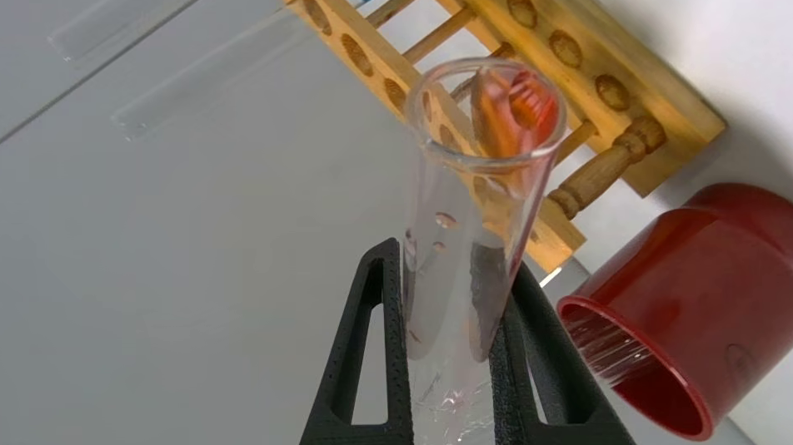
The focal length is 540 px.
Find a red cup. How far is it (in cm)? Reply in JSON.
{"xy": [689, 313], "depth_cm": 20.3}
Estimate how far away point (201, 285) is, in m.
0.436
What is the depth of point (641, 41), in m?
0.222
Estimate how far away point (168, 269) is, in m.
0.439
